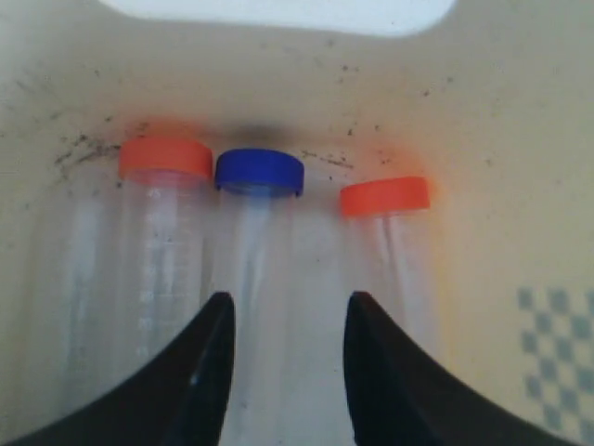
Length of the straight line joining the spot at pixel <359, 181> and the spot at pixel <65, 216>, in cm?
11.7 cm.
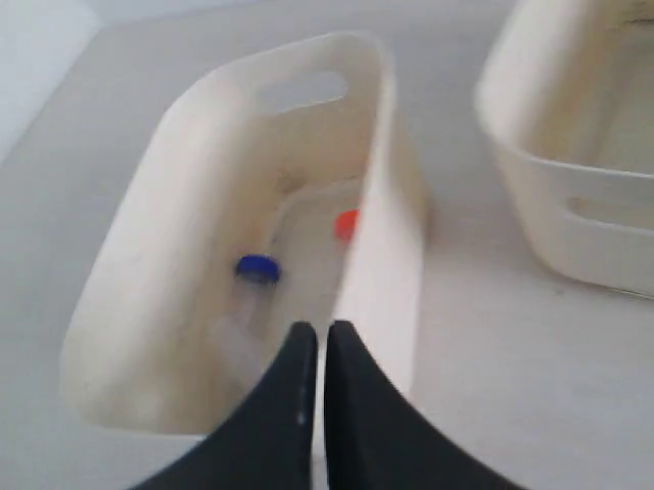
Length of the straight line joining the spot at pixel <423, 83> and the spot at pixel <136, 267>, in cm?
30.3 cm.
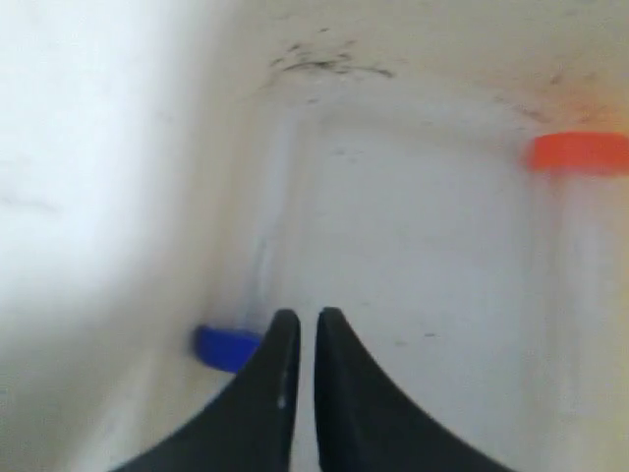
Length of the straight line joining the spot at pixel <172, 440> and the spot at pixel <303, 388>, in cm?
13.5 cm.
